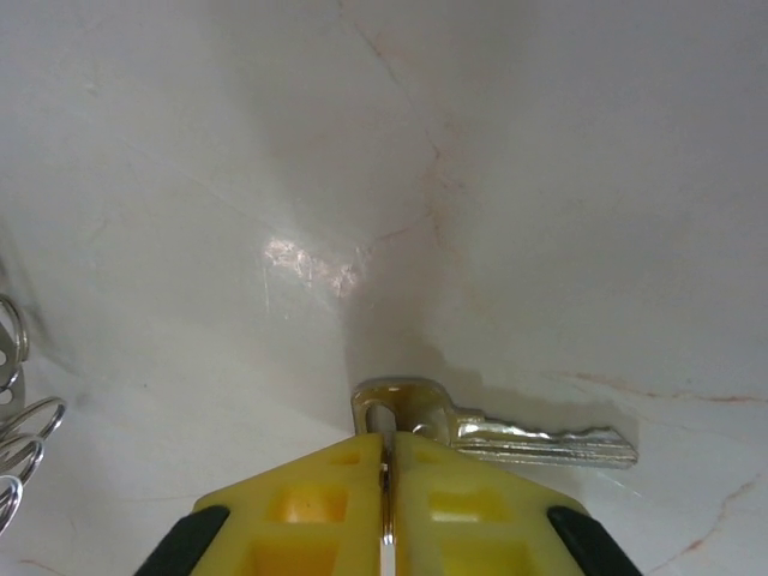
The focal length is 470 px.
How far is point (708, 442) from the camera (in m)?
0.082
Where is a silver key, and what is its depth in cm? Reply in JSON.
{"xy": [516, 441], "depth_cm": 9.0}
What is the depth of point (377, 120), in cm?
7.3
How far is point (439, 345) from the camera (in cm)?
8.7
